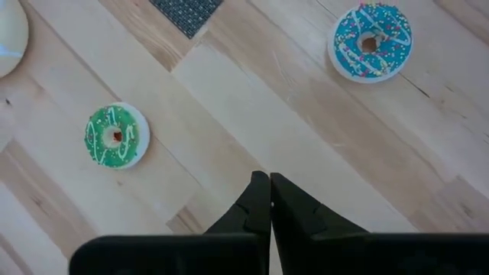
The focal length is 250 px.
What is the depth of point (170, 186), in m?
0.19
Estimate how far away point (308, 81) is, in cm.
17.2
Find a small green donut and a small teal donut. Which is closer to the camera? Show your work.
Small green donut: at (118, 128), depth ~ 18.5 cm
Small teal donut: at (376, 21), depth ~ 14.8 cm
Depths: 14.8 < 18.5
Closer: small teal donut
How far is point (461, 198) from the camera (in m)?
0.16
